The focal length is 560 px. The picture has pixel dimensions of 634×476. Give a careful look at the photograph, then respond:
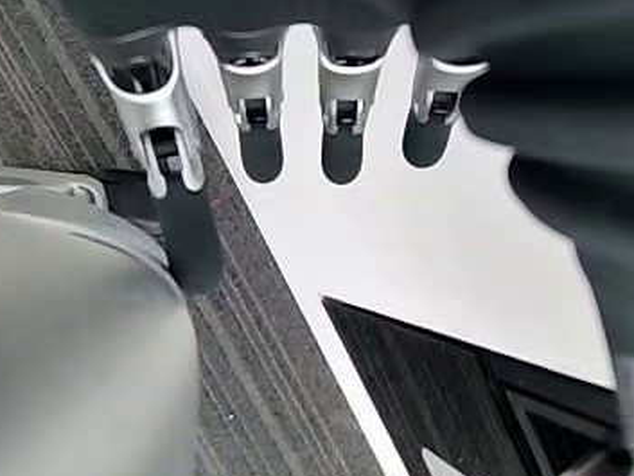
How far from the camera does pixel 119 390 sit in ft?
0.352

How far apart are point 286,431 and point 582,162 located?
71.3cm

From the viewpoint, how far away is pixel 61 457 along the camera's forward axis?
0.295 ft

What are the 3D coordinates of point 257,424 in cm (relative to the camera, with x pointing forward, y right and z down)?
(71.3, -7.5, 24.0)

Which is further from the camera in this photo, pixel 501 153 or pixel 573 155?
pixel 501 153

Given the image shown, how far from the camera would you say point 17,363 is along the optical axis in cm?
9.1

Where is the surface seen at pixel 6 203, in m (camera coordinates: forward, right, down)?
(0.160, -0.088, -0.010)

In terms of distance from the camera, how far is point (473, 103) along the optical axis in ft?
0.236

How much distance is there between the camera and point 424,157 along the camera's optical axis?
167 mm

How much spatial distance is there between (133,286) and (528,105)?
0.321 feet

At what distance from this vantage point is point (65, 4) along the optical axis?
3.37 inches

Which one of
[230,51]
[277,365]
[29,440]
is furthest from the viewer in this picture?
[277,365]

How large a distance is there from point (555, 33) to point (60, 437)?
92 millimetres

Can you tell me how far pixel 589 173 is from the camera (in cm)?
6.7

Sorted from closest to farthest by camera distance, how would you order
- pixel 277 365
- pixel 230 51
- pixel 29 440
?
pixel 29 440
pixel 230 51
pixel 277 365

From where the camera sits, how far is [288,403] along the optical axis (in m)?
0.722

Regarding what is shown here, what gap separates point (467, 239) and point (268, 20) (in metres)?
0.308

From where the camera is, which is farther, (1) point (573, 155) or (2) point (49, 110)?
(2) point (49, 110)

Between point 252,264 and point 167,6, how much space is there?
61.6 cm

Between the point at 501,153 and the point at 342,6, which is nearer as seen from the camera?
the point at 342,6

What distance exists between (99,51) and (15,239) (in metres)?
0.041

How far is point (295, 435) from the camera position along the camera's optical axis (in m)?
0.730

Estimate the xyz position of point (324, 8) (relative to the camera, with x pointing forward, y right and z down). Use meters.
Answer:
(0.075, 0.001, -0.031)
